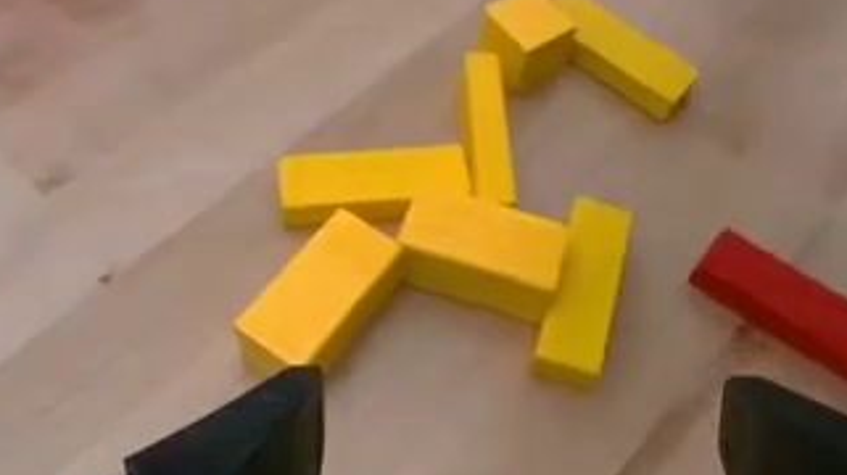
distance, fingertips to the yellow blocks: 8 inches.
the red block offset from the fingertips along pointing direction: 8 inches.
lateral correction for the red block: Right.
